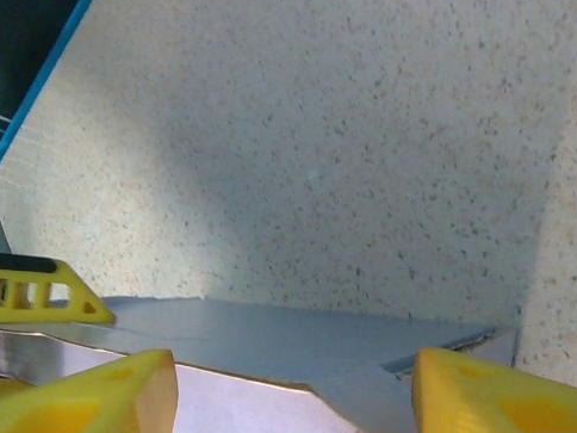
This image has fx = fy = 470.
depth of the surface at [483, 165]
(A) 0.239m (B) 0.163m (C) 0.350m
(A)
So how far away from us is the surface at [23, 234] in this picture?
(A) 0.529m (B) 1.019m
(A)
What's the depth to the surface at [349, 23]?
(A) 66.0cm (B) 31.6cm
(B)
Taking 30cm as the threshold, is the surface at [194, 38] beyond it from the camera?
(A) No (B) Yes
(B)
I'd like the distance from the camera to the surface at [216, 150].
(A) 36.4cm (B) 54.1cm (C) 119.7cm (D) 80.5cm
(A)
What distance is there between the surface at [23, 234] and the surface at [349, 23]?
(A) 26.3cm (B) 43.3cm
(B)
